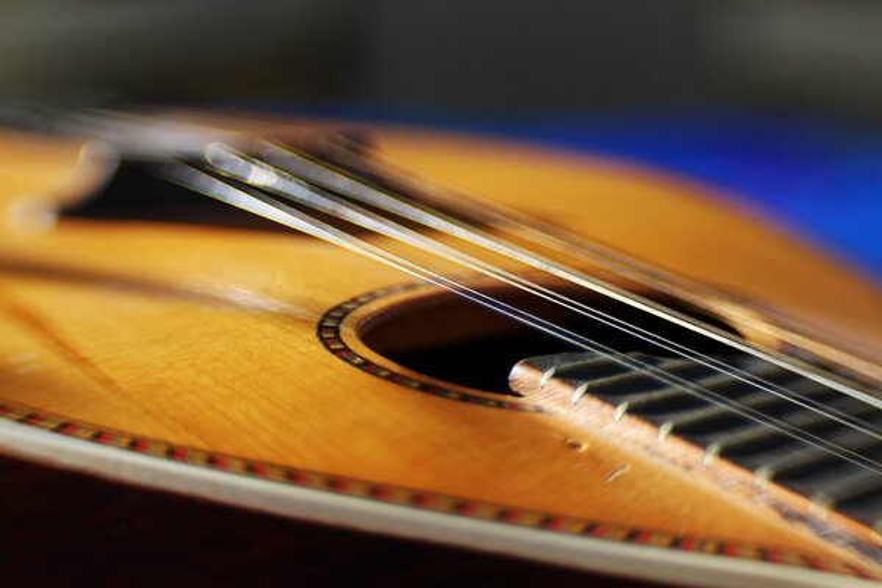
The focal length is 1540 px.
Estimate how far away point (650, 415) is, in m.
0.206
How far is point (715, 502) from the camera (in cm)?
19.4
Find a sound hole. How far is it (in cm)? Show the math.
Location: (506, 340)
Endpoints: (362, 340), (732, 331)
Span in the image = √((732 - 362)² + (340 - 331)²) = 370 px
True span ≈ 6.2 cm
Depth = focal length × true span / span in the image = 1540 × 6.2 / 370 = 25.8 cm
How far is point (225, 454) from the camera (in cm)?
19.6
